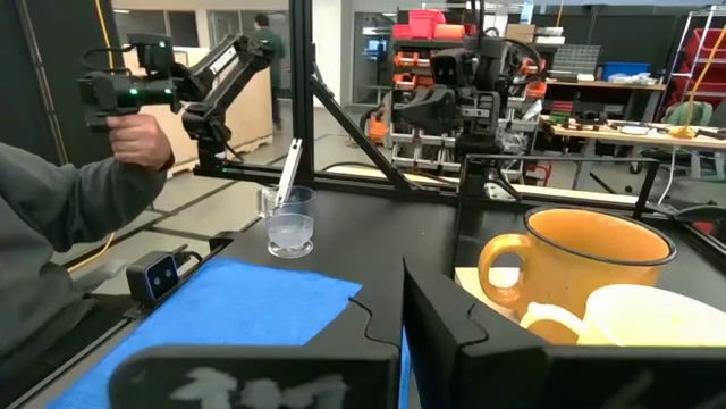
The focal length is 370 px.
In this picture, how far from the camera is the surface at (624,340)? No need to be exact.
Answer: 22 cm
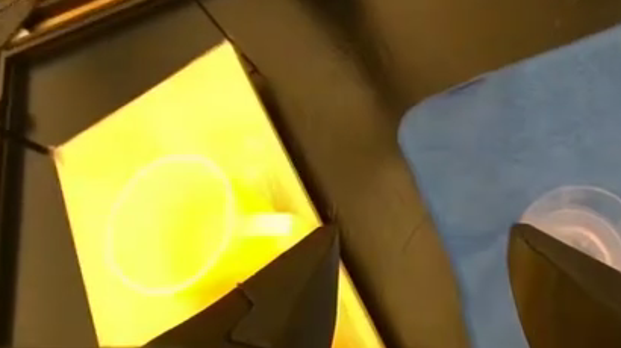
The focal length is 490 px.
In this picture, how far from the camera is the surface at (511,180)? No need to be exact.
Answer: 35 cm
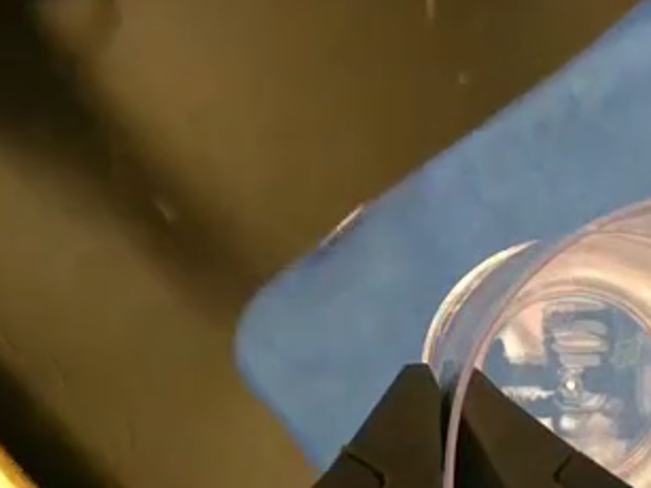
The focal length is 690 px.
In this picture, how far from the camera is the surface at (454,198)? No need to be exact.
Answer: 28 cm
